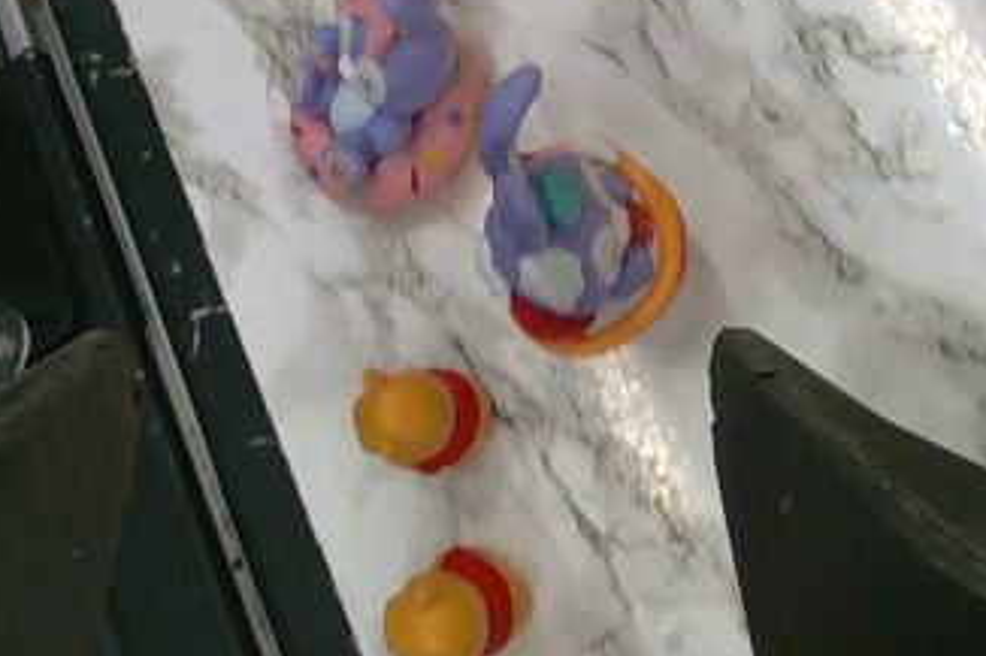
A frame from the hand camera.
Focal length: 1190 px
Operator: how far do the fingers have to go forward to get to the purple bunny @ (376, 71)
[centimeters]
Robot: 14.8cm ahead.
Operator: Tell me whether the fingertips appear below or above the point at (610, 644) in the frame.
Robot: The fingertips appear above the point at (610, 644) in the frame.
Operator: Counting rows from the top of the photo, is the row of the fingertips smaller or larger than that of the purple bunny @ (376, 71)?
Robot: The row number is larger for the fingertips.
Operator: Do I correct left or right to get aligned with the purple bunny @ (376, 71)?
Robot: Left, that's it.
